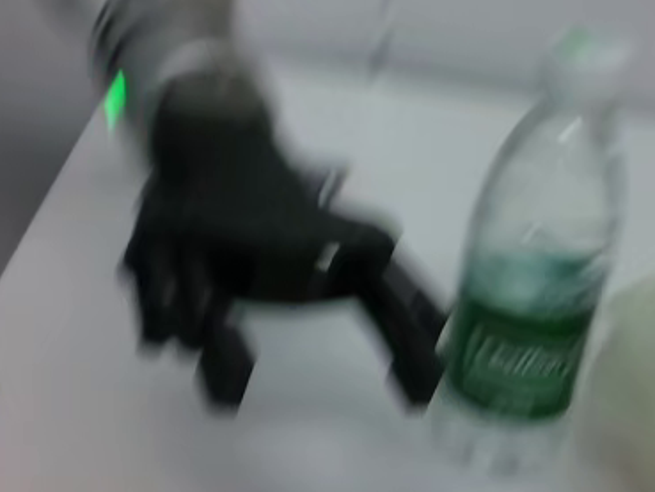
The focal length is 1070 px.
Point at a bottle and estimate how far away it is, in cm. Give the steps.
Position in the image: (529, 301)
Opposite edges: (484, 470), (593, 39)
Span in the image = √((593 − 484)² + (470 − 39)²) = 445 px
Actual span ≈ 18.4 cm
Depth = focal length × actual span / span in the image = 1070 × 18.4 / 445 = 44.2 cm
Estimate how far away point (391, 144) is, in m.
0.745
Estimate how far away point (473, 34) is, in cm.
88.2
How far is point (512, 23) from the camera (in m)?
0.878
